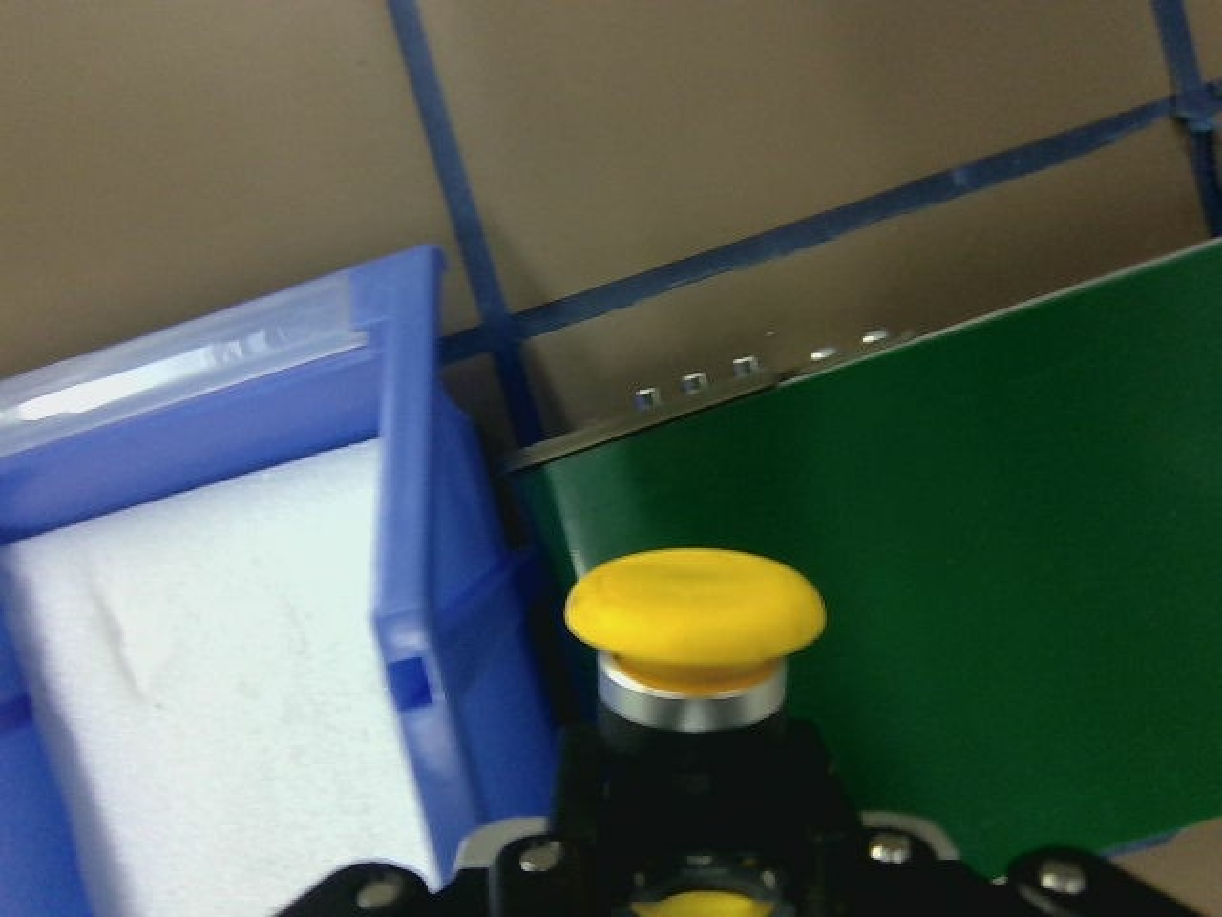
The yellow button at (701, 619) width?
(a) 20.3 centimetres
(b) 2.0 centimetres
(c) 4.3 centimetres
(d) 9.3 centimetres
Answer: c
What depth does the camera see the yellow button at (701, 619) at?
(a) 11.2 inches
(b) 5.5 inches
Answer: b
